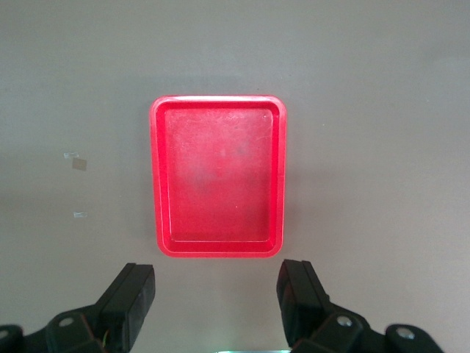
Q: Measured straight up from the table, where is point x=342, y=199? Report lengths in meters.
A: ~0.000 metres.
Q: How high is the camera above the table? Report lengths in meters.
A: ~0.587 metres.
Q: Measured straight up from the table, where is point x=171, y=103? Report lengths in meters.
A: ~0.020 metres.
